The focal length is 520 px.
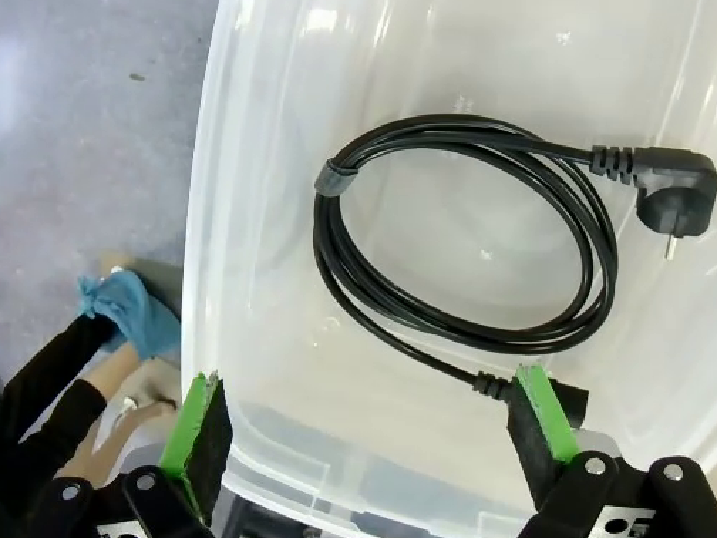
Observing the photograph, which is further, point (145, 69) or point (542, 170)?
point (145, 69)

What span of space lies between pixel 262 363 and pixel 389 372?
0.080 m

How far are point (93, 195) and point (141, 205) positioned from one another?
0.190 meters

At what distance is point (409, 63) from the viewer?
0.218 m

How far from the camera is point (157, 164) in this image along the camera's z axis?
4.356ft

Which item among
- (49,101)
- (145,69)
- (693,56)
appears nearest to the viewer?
(693,56)

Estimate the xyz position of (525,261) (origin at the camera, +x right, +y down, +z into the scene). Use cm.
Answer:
(8.4, -0.4, 25.0)

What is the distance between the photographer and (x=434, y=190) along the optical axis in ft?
0.803

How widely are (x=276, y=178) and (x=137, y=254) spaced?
1438 millimetres

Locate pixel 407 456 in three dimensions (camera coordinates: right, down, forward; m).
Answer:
(0.026, 0.101, 0.265)

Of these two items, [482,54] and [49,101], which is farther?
[49,101]

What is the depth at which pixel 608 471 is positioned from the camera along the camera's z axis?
9.1 centimetres

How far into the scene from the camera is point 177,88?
1.214 metres

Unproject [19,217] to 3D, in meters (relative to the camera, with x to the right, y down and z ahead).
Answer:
(-1.214, -0.174, 1.558)

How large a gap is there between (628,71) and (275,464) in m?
0.243

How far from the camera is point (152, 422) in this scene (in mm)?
1764

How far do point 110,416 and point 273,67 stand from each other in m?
1.861

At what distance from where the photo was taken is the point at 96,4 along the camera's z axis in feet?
3.761

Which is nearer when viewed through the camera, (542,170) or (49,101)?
(542,170)

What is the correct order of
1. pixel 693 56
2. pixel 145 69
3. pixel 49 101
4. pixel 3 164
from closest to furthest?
1. pixel 693 56
2. pixel 145 69
3. pixel 49 101
4. pixel 3 164

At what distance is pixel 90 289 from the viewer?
1384 mm

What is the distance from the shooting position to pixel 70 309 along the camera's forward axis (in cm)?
168.0

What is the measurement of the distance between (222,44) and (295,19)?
1.42 inches
